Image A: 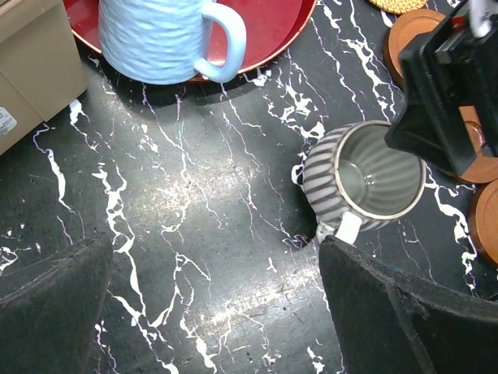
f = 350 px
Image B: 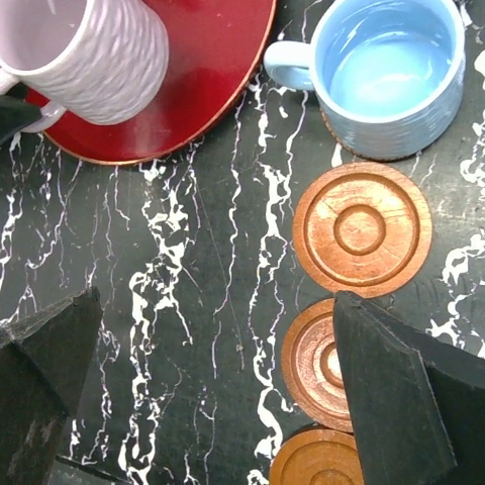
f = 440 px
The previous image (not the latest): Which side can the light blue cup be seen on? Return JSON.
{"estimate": "left"}
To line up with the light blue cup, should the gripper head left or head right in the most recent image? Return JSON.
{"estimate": "right"}
